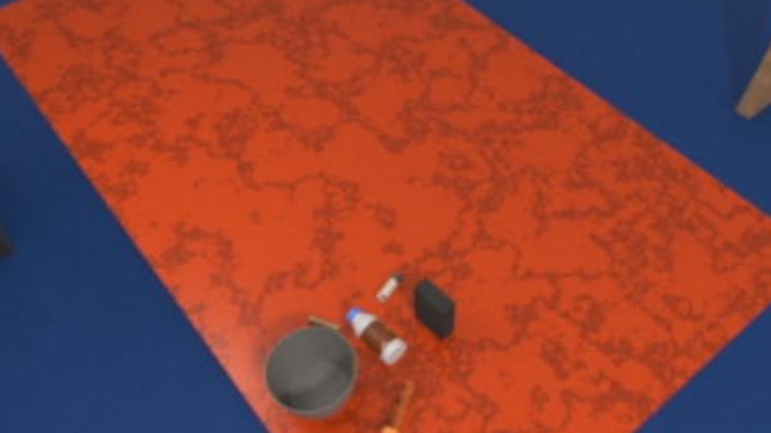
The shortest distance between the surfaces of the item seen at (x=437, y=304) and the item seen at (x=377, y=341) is 5.8 cm.
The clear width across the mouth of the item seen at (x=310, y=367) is 14.7 cm.
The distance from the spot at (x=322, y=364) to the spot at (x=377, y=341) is 11.1 cm.
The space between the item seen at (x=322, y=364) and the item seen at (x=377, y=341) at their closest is 4.6 cm.
